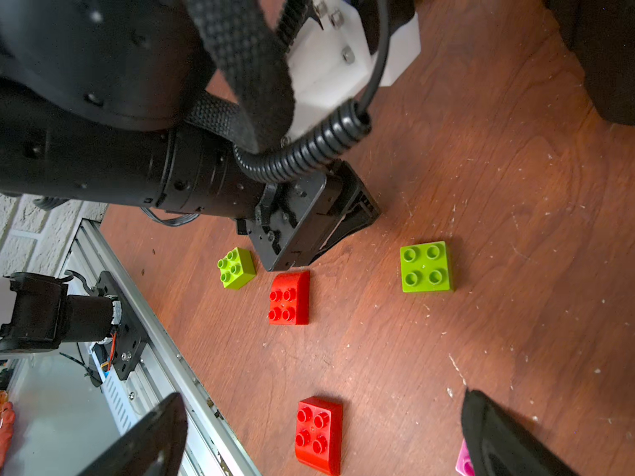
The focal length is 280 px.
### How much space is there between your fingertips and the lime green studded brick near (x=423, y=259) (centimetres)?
12.9 cm

